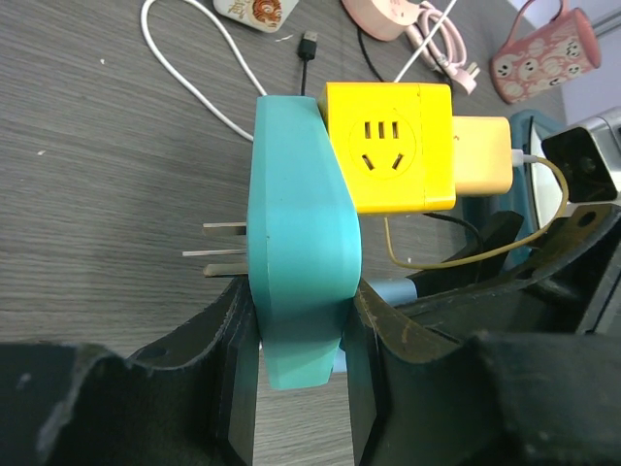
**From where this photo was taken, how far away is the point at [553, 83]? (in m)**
0.544 meters.

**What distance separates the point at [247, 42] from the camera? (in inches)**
12.3 inches.

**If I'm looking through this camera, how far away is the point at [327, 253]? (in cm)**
10.8 centimeters.

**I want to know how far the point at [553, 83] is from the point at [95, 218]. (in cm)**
61.1 centimeters.

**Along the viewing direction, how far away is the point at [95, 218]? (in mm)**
221 millimeters.

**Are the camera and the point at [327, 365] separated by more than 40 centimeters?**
No.

